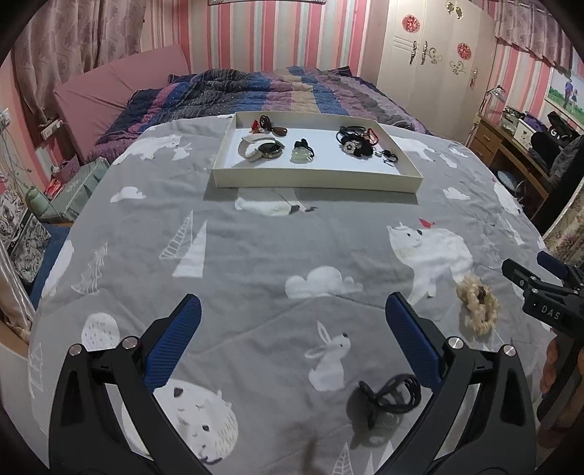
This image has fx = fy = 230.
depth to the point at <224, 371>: 16.3 centimeters.
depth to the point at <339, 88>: 155.4 centimeters.
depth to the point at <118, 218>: 26.2 centimeters.
